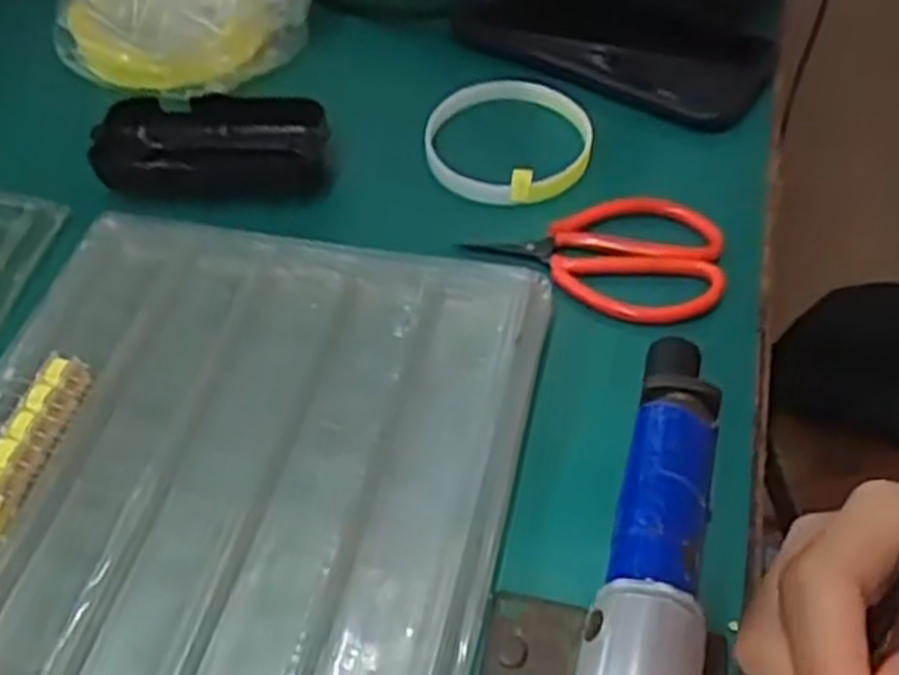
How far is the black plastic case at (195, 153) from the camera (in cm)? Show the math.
Endpoints: (88, 150), (329, 150)
True span: about 12.0 cm
Apparent span = 329 - 88 = 241 px
Focal length: about 920 px
Distance = focal length * true span / apparent span = 920 * 12.0 / 241 = 45.8 cm
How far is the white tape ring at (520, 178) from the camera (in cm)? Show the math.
Endpoints: (424, 142), (593, 142)
True span: about 8.5 cm
Apparent span = 593 - 424 = 169 px
Distance = focal length * true span / apparent span = 920 * 8.5 / 169 = 46.3 cm
